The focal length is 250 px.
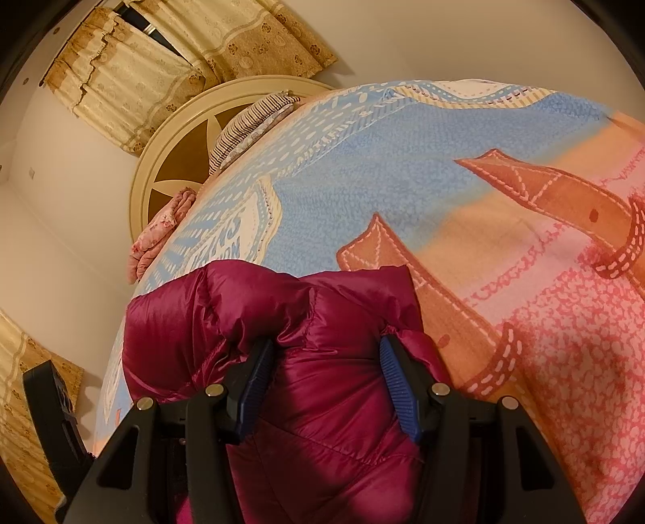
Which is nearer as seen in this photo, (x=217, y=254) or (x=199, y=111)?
(x=217, y=254)

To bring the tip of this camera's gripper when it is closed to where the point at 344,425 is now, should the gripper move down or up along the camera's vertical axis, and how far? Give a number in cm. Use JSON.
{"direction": "down", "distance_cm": 2.6}

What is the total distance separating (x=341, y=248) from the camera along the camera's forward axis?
19.2 cm

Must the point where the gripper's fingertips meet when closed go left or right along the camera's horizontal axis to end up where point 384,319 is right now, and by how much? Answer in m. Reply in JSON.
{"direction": "right", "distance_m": 0.029}

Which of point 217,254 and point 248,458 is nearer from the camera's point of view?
point 248,458

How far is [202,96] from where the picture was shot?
43.83 inches

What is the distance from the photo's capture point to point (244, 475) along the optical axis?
8.2 centimetres

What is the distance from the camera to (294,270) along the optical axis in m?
0.216

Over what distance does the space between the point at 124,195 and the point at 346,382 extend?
2.124 meters

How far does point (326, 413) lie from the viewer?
0.094 m

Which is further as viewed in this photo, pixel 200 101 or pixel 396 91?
pixel 200 101

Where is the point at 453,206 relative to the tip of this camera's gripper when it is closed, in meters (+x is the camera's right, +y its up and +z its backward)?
(0.084, 0.083, -0.013)

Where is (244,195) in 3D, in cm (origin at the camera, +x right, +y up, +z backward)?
(-17.0, 17.4, -49.3)

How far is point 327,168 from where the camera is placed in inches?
12.03

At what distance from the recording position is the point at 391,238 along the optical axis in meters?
0.164

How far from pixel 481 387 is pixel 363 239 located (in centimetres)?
13.0

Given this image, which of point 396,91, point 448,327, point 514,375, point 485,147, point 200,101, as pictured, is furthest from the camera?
point 200,101

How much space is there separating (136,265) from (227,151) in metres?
0.846

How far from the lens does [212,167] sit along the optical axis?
1.221m

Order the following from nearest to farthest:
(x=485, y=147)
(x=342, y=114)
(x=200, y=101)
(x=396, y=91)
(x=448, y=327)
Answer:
(x=448, y=327), (x=485, y=147), (x=396, y=91), (x=342, y=114), (x=200, y=101)

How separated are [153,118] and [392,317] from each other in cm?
190.9

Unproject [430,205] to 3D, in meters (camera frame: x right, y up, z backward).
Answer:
(0.074, 0.050, -0.157)

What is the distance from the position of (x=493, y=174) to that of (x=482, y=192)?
0.021 m

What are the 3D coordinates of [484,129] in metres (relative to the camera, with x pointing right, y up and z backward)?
(0.153, 0.141, -0.169)

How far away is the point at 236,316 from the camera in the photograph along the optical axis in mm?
113

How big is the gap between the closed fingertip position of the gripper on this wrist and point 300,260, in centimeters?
10.5

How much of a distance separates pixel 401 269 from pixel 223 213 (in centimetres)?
50.3
